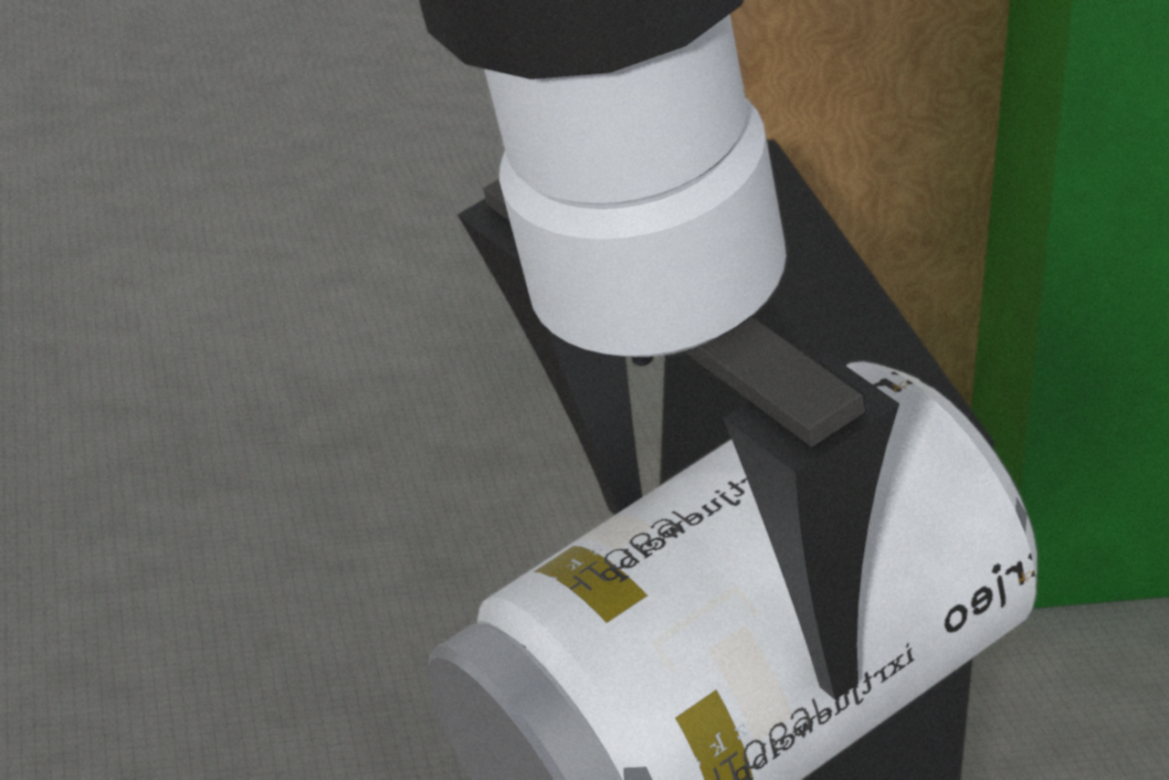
Input: The spot at pixel (561, 208) from the spot at pixel (415, 680), distance? I need it in centimetres. Number only.
Output: 222.0
Input: Which one is closer up, the spot at pixel (342, 729) or the spot at pixel (732, 660)?
Output: spot at pixel (732, 660)
Input: camera to the spot at pixel (561, 208) distance pls
I need it in centimetres. Number only.
Output: 58.6
Input: From the camera, how far is the spot at pixel (448, 305)? I need it in centimetres. Number only.
Output: 361.3
